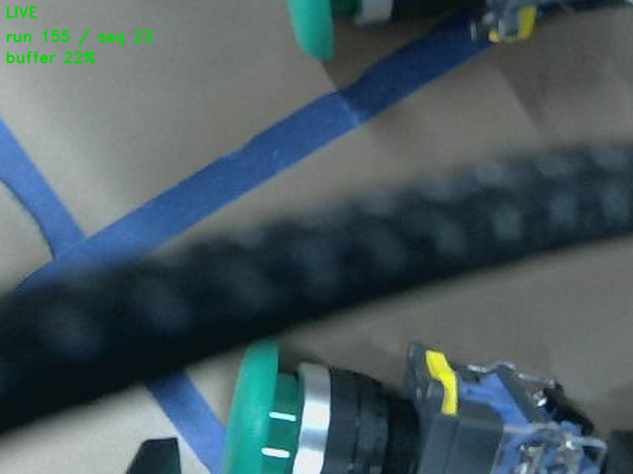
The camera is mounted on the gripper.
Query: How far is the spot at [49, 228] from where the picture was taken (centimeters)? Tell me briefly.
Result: Estimated at 16.0 centimeters.
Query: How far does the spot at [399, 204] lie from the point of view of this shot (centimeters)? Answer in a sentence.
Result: It's about 16.0 centimeters away.
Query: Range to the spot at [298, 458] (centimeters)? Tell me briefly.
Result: Approximately 15.0 centimeters.
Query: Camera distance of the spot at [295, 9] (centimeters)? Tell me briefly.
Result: Estimated at 11.9 centimeters.
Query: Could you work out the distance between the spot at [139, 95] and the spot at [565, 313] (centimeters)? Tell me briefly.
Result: Around 11.1 centimeters.
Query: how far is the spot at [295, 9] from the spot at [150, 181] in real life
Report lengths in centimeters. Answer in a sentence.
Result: I'd say 5.8 centimeters.
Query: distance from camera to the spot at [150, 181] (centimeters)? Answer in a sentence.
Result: I'd say 15.8 centimeters.
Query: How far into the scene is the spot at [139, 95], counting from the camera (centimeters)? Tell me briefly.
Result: 15.3 centimeters from the camera.
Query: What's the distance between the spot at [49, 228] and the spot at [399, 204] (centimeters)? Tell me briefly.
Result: Somewhere around 8.0 centimeters.
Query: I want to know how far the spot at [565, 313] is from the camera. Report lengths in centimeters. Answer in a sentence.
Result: It's 16.7 centimeters away.
